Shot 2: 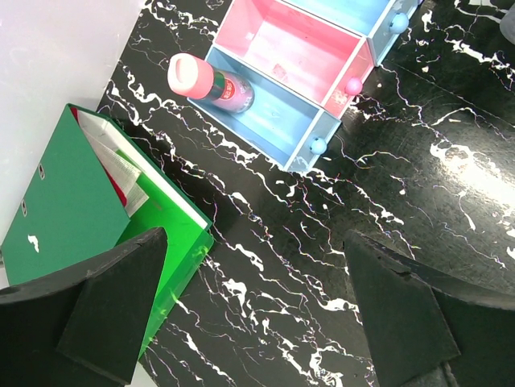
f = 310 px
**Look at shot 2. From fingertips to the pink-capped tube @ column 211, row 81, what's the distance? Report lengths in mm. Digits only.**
248

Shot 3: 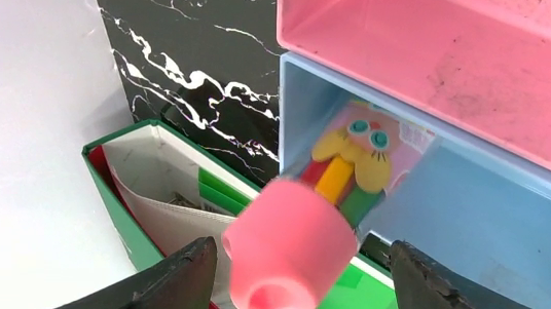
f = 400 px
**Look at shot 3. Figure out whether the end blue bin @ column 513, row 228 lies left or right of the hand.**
right

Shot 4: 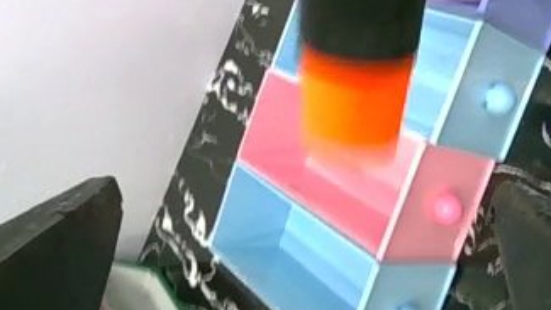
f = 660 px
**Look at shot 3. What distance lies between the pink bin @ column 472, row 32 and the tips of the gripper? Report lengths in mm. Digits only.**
103

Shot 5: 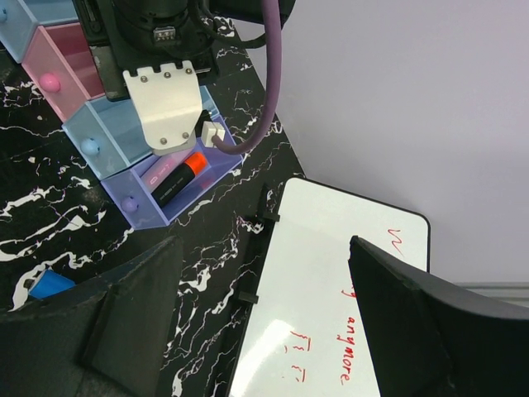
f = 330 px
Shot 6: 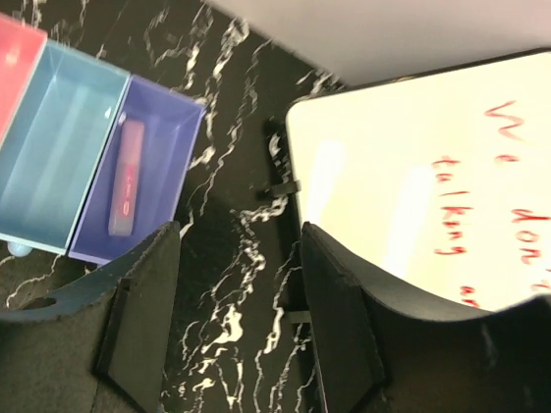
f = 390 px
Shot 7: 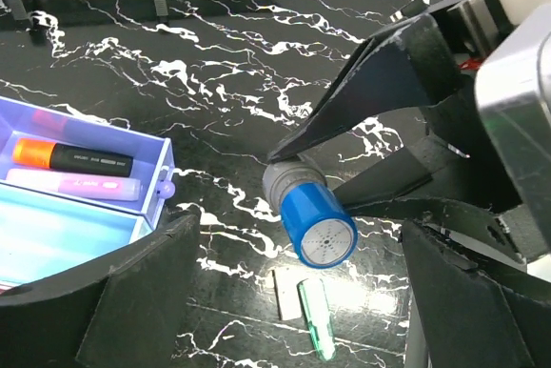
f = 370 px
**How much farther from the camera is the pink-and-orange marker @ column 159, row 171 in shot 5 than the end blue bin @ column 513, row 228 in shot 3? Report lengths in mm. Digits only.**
239

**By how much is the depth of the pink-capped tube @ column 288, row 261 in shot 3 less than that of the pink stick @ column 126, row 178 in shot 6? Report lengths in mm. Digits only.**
247

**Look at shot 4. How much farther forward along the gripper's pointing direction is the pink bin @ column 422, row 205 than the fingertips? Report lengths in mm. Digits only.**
127

